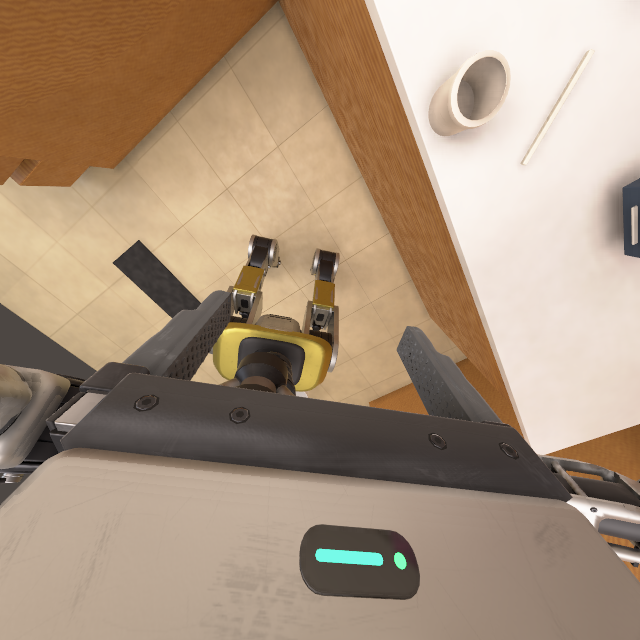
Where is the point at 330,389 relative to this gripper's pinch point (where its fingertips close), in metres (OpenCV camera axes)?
(0.082, 0.541, 1.705)

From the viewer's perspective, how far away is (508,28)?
32.3 centimetres

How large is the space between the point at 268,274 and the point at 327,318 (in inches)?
31.20

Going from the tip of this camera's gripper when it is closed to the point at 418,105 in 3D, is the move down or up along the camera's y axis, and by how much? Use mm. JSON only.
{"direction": "up", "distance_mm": 326}

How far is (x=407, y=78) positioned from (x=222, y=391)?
19.27 inches

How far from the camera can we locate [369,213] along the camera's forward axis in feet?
4.150

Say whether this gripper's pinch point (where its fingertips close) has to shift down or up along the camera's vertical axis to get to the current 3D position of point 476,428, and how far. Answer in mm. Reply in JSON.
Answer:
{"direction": "down", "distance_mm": 29}

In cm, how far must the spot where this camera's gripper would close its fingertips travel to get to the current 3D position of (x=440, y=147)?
41.3

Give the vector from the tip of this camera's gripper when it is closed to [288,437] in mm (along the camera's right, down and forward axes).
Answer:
(-7, 25, -99)

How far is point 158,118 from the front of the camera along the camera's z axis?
104.5 cm

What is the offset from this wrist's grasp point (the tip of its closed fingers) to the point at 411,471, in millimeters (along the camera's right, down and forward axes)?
(21, 32, -100)

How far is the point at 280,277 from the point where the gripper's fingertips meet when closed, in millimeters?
1317

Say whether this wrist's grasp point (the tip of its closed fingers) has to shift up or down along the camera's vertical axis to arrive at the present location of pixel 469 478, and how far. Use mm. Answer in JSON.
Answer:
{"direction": "down", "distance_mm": 34}

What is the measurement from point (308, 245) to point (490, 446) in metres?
1.356

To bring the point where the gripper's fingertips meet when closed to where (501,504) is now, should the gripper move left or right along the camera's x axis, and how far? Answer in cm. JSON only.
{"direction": "right", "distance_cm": 3.8}

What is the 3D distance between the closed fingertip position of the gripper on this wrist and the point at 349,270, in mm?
1303

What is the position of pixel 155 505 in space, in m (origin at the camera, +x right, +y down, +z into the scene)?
(-0.026, 0.030, 0.038)

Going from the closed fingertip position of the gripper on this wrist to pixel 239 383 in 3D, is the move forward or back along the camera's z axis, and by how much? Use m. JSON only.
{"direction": "forward", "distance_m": 0.244}

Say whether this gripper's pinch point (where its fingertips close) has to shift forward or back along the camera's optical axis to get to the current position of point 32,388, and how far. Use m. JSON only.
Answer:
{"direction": "forward", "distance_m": 0.072}

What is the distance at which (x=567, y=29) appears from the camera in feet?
1.065
